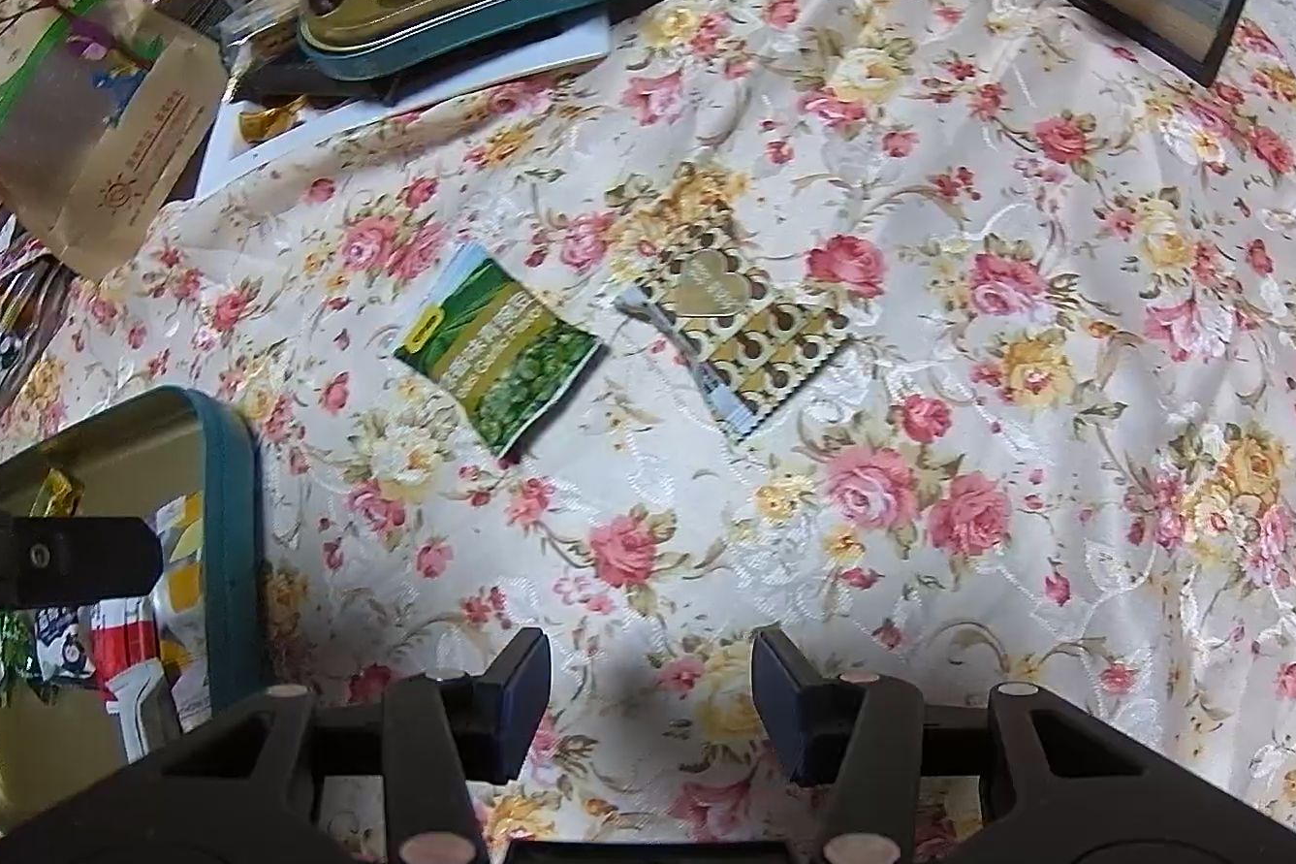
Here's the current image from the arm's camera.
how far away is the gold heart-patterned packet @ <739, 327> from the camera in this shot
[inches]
~8.6 in

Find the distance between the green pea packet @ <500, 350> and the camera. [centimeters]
~24.3 cm

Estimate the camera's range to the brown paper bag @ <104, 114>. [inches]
~10.7 in

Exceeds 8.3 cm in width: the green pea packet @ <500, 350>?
nope

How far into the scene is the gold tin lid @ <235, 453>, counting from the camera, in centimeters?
~25.6 cm

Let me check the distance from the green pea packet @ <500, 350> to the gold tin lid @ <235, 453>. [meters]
~0.121 m

